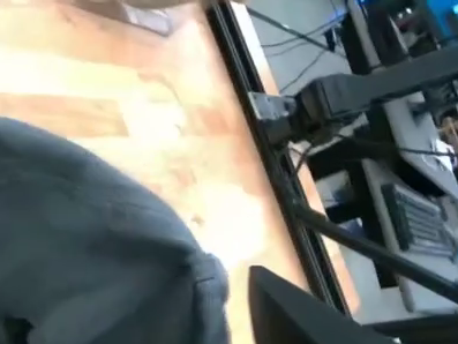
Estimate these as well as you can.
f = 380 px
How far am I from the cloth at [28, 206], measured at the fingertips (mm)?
The cloth at [28, 206] is 80 mm away.
